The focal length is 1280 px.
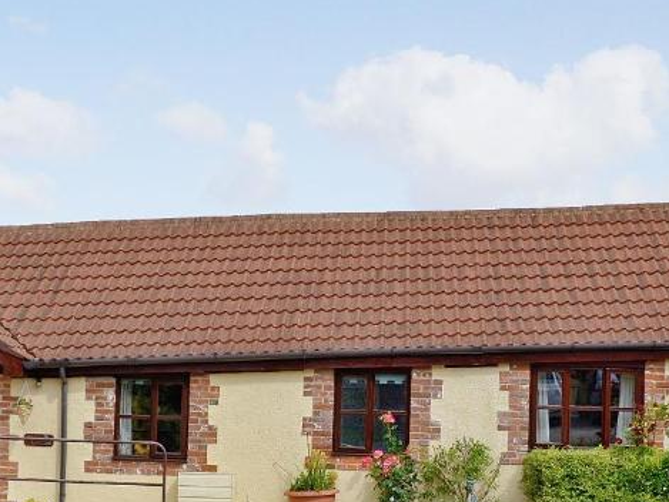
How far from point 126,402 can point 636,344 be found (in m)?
7.39

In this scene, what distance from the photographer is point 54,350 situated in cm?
1894

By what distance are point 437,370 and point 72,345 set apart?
5.45 meters

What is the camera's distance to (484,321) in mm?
18615

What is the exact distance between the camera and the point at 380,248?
21139 mm

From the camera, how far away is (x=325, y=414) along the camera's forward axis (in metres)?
18.3

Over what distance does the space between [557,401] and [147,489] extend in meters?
6.03

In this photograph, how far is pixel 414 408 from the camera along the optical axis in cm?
1818

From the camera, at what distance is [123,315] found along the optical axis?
1964 cm

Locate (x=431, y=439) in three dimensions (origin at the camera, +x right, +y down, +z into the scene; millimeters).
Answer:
(1368, 2668, 18096)

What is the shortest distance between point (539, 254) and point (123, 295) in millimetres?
6609

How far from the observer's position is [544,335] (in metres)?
18.2

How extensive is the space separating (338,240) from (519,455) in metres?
5.27

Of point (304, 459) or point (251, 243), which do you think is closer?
point (304, 459)

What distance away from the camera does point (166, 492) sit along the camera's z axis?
59.9 ft

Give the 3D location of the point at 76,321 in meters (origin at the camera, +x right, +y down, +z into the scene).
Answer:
(-3.99, 1.08, 19.63)

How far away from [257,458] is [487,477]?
3.26m

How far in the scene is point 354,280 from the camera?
2016 centimetres

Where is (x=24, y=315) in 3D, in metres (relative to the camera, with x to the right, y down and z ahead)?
(-4.88, 1.01, 19.99)
